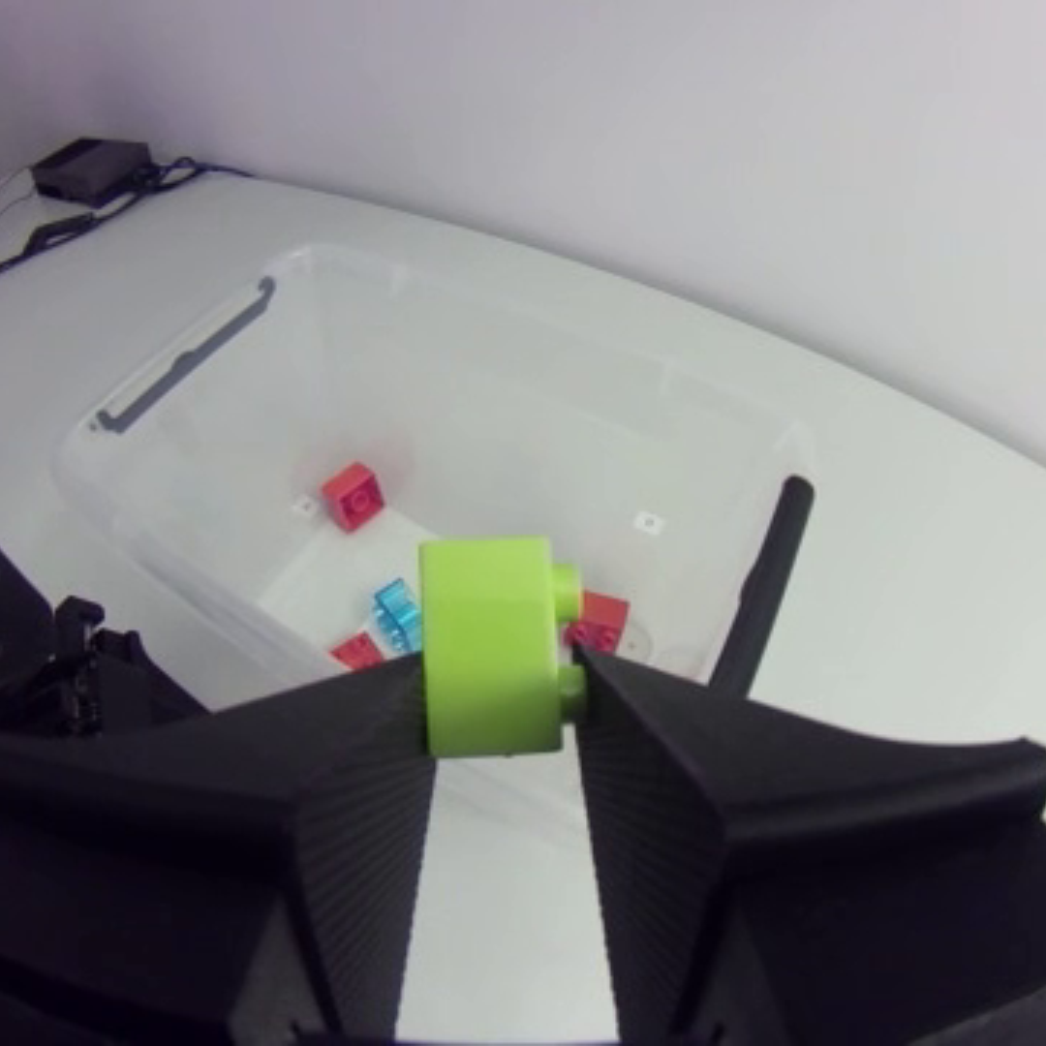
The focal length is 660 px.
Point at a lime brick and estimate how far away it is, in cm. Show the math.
Location: (495, 640)
Edges: (500, 539), (507, 754)
Size in pixels = sqrt((507 - 500)^2 + (754 - 539)^2) = 215 px
True size ≈ 3.2 cm
Distance from the camera = focal length * true size / size in pixels = 660 * 3.2 / 215 = 9.8 cm
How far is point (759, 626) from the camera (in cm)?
19.2
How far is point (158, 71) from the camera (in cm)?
70.7
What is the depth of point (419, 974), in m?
0.261
